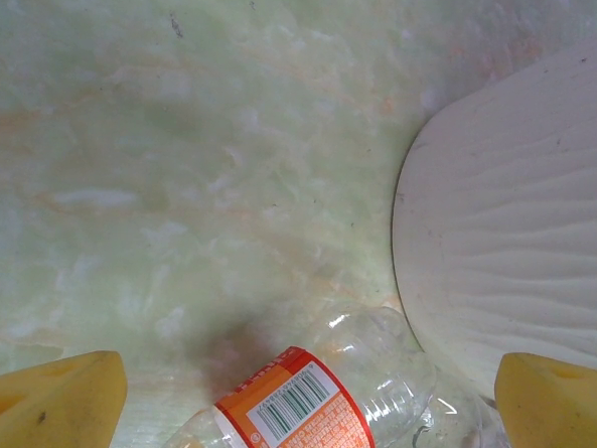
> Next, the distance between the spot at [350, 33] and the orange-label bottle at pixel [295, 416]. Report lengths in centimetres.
About 21.2cm.
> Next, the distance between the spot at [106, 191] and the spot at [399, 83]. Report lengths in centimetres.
About 19.1cm.
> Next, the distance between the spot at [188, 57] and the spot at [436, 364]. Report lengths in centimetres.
About 23.0cm.
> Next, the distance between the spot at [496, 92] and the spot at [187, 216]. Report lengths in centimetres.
About 17.3cm.
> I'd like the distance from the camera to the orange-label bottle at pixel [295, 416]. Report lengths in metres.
Its depth is about 0.144m.
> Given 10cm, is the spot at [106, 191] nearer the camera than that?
No
